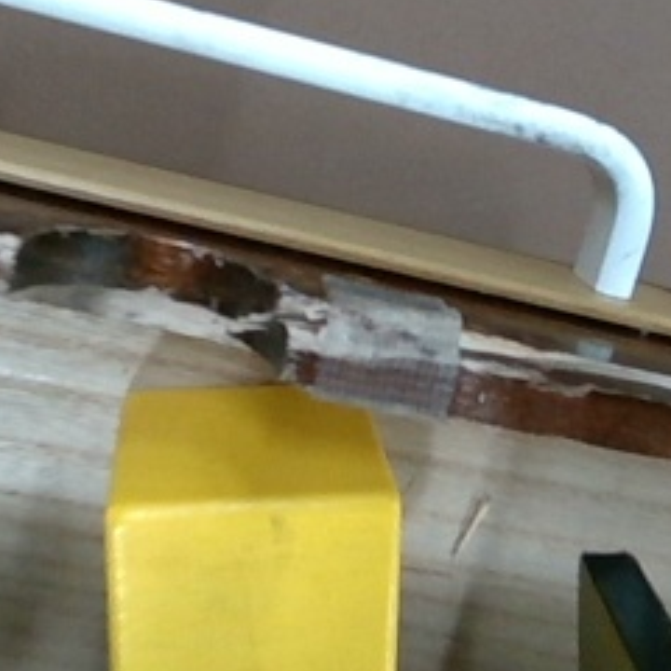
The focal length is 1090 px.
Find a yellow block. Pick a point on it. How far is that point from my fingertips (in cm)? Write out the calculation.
Where the fingertips would meet: at (262, 577), depth ≈ 16.4 cm
Yellow block: at (255, 501), depth ≈ 17.6 cm
Ahead = object depth - fingertip depth = 17.6 - 16.4 = 1.2 cm
Right of the fingertips ≈ -0.2 cm
Down from the fingertips ≈ -0.8 cm
Total distance = √(ahead² + right² + down²) = √(1.2² + (-0.2)² + (-0.8)²) = 1.5 cm
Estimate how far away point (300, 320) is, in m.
0.157
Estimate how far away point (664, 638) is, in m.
0.123
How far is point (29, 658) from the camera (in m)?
0.232
